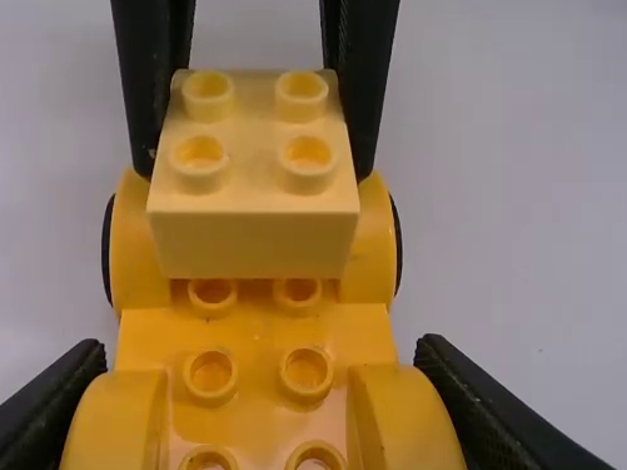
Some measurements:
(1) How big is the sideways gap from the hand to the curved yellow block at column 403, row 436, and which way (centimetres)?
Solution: It's 1.9cm right.
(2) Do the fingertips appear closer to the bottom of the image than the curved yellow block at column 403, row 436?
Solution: No.
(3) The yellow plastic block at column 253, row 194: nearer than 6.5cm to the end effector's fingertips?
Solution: Yes.
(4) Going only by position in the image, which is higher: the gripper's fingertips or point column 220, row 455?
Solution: The gripper's fingertips are higher in the image.
